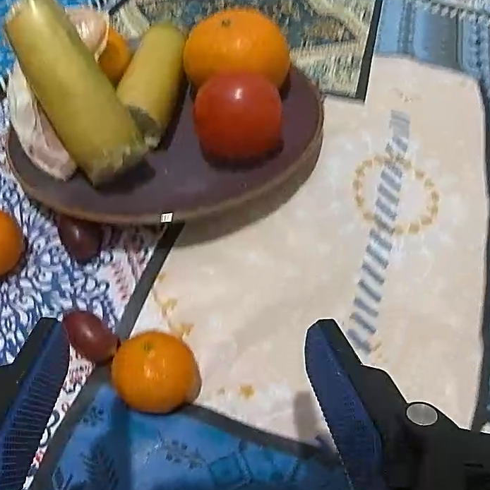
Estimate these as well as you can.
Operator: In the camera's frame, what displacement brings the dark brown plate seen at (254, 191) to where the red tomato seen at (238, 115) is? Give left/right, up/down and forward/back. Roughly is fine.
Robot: Left by 1 centimeter, then up by 4 centimeters, then forward by 1 centimeter.
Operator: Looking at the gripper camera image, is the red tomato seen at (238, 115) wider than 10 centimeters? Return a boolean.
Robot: False
